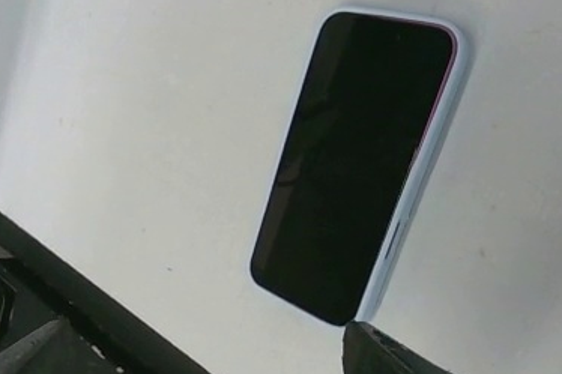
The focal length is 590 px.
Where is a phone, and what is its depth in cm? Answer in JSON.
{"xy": [383, 72], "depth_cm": 26.9}
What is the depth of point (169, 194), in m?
0.375
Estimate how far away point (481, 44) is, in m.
0.252
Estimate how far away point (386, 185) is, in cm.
27.1
